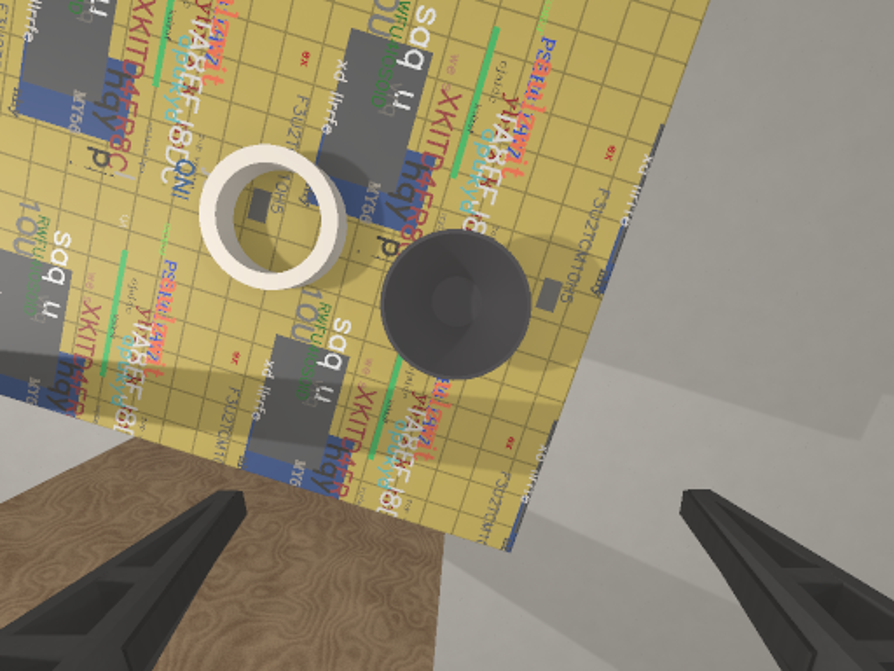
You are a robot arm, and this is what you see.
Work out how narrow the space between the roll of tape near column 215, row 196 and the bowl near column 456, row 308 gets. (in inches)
approximately 2.0 in

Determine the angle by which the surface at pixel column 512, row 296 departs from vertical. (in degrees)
approximately 30 degrees

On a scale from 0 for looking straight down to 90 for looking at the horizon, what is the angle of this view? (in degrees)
approximately 9 degrees

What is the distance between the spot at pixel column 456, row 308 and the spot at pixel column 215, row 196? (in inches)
approximately 7.4 in

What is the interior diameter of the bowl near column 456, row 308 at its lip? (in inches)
approximately 3.7 in

